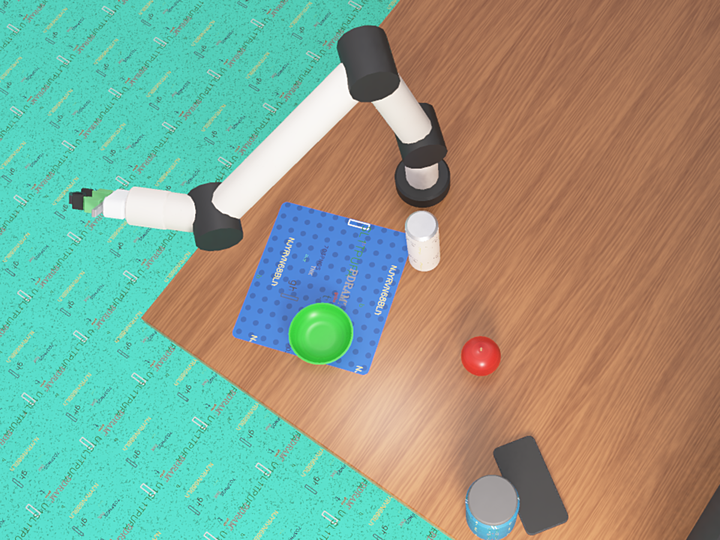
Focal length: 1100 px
Point (553,67) sits 1.98 m from the camera.
From the lens, the bowl near (320,333) is about 1.82 m away.
The distance from the camera to the phone near (531,485) is 1.69 m.
When point (223,477) and point (333,319) are compared by camera distance, the farther is point (223,477).
